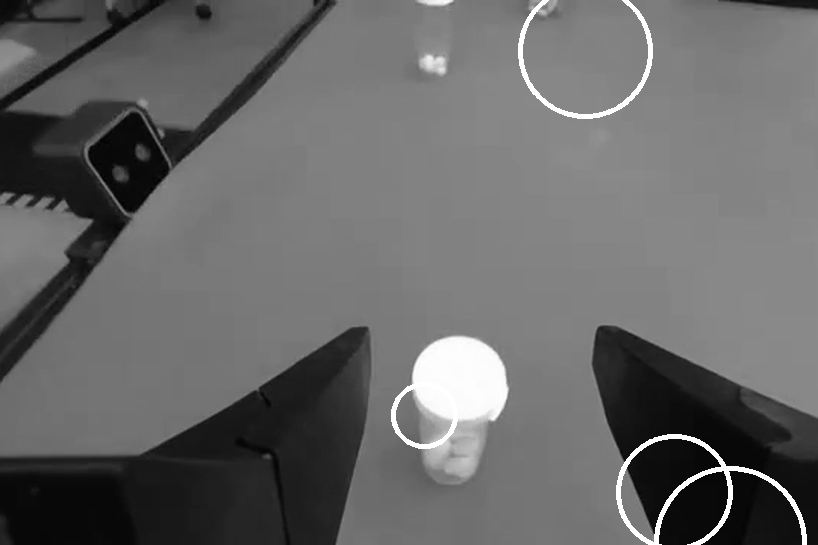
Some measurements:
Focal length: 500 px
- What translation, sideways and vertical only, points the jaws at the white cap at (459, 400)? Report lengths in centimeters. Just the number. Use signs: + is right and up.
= -0.8, -2.4
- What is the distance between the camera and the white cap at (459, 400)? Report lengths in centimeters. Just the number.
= 13.3
